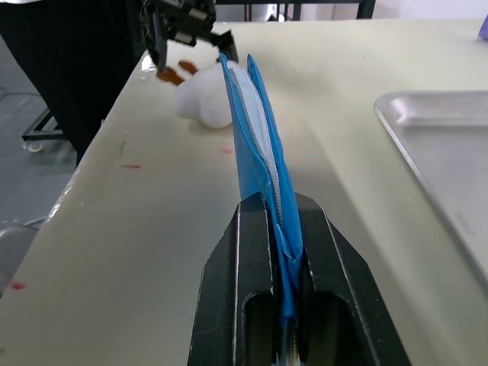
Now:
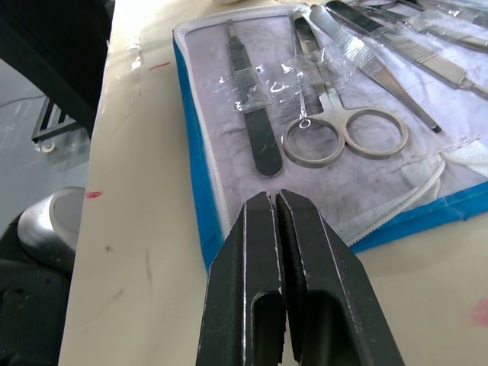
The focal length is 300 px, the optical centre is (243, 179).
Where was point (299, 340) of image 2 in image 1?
on the gripper
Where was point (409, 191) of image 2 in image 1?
out of view
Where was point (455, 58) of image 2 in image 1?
hidden
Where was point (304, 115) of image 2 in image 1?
hidden
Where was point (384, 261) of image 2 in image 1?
out of view
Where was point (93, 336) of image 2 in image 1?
out of view
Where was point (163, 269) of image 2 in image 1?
out of view
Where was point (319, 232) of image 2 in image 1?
on the gripper
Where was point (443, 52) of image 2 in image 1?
hidden
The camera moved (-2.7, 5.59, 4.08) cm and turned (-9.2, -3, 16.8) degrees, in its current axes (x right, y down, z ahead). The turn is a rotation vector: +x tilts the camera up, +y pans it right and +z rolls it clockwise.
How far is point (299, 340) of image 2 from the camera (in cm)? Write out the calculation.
Same point in image 1: it moves with the camera, so can't triangulate
Depth by eye: about 6.1 cm
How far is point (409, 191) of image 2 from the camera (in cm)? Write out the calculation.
Same point in image 1: out of view, so can't triangulate
Depth by eye: about 9.8 cm
